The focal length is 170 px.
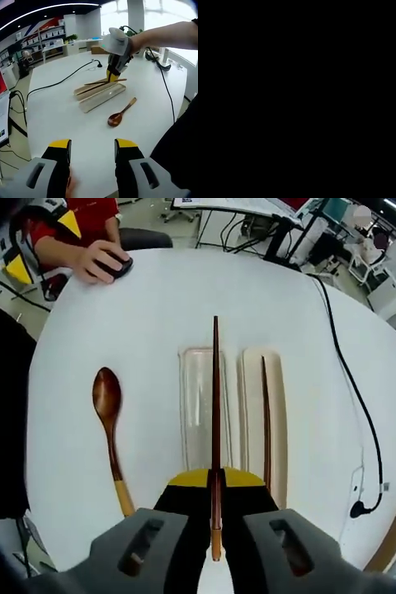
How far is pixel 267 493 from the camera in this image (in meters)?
0.073

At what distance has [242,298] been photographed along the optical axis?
0.803ft

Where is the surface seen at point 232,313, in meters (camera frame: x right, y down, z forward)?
(0.049, -0.124, 0.236)

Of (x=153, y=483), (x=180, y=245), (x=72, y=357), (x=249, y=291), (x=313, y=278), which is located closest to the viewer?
(x=153, y=483)

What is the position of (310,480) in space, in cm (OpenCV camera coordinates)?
(15.6, 12.3, 18.9)

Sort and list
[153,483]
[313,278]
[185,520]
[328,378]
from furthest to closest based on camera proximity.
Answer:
[313,278] > [328,378] > [153,483] > [185,520]

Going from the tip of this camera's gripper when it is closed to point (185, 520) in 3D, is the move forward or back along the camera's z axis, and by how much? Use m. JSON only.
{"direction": "back", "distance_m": 0.071}

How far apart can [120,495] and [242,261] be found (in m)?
0.443

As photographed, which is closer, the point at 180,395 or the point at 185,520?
the point at 185,520

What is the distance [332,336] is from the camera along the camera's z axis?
0.249m

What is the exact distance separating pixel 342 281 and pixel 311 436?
2.956 meters

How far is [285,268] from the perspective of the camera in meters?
0.285

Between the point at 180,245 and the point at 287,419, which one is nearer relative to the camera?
the point at 287,419

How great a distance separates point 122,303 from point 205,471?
0.849 ft

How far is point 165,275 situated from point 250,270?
0.164 metres

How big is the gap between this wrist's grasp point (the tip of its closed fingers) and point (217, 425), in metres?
0.030

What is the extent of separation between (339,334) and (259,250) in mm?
1915

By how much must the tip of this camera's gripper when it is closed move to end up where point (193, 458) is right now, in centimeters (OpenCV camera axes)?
(-2.8, 1.9, 5.9)

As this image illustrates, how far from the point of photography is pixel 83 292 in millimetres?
231

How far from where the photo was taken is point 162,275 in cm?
24.6

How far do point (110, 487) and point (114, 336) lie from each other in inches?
7.75

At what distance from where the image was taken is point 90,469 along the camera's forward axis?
0.174 metres

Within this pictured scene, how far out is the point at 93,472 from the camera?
0.174 meters

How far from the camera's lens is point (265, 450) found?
19.1cm

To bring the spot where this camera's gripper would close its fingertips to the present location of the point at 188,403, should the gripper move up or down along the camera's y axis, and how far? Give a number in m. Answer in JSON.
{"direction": "up", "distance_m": 0.043}

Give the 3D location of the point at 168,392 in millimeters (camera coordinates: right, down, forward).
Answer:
(-35, -4, 203)

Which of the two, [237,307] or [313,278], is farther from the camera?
[313,278]
